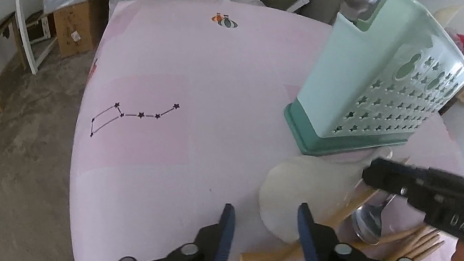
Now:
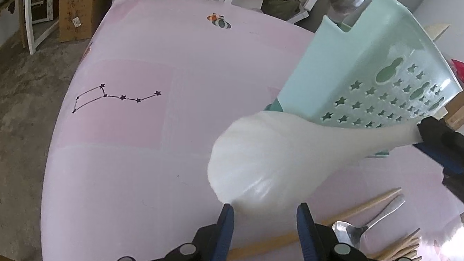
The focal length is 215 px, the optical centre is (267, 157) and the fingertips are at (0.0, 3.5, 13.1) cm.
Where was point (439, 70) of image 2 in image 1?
[453, 59]
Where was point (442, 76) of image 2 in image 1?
[456, 64]
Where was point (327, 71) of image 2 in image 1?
[349, 71]
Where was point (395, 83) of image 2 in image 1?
[413, 77]
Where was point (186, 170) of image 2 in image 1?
[216, 183]
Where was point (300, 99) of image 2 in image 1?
[321, 99]
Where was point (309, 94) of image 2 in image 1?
[330, 95]
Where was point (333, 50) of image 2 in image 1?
[351, 49]
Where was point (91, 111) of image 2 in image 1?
[109, 133]
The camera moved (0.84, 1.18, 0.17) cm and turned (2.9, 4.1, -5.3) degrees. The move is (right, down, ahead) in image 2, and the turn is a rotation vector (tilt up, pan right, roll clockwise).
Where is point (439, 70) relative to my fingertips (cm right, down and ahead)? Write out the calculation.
Same point in image 1: (453, 59)
Lens distortion: large, but it has little effect on this depth
Corrected for the turn = (453, 59) rotated by (-2.9, -4.1, 5.3) degrees = (432, 92)
Parallax in y = 92 - 70 = 22 px
Pixels from centre = 92 - 157 = -65 px
Depth = (focal length × move down - pixels from centre × move ahead) / parallax = (215 × 1.18 - (-65) × 0.17) / 22 = (253.7 - (-11.05)) / 22 = 264.75 / 22 = 12.0 cm
Right of the camera ≈ 13.9 cm
Down from the camera ≈ -7.0 cm
From the fingertips = (right, down, depth) - fingertips = (13.9, -7.0, 12.0) - (0.0, 3.5, 13.1) = (13.9, -10.5, -1.1) cm
If I closed now, would that point be between the fingertips? no
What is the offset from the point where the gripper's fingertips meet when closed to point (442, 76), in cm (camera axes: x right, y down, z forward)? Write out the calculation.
Same point in image 1: (456, 64)
Lens distortion: large, but it has little effect on this depth
Corrected for the turn = (456, 64) rotated by (-2.9, -4.1, 5.3) degrees = (434, 97)
Parallax in y = 97 - 76 = 21 px
Pixels from centre = 97 - 157 = -60 px
Depth = (focal length × move down - pixels from centre × move ahead) / parallax = (215 × 1.18 - (-60) × 0.17) / 21 = (253.7 - (-10.2)) / 21 = 263.9 / 21 = 12.6 cm
Right of the camera ≈ 14.8 cm
Down from the camera ≈ -6.8 cm
From the fingertips = (right, down, depth) - fingertips = (14.8, -6.8, 12.6) - (0.0, 3.5, 13.1) = (14.8, -10.3, -0.5) cm
If I closed now, would that point be between the fingertips? no
